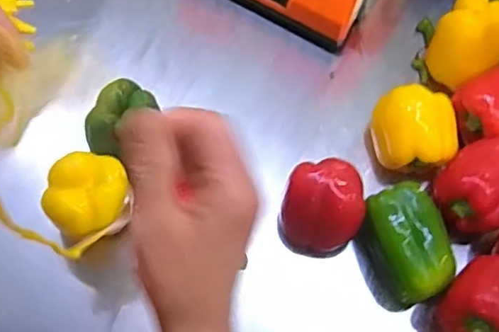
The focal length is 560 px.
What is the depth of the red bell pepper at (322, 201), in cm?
56.3
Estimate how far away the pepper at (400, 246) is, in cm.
55.5
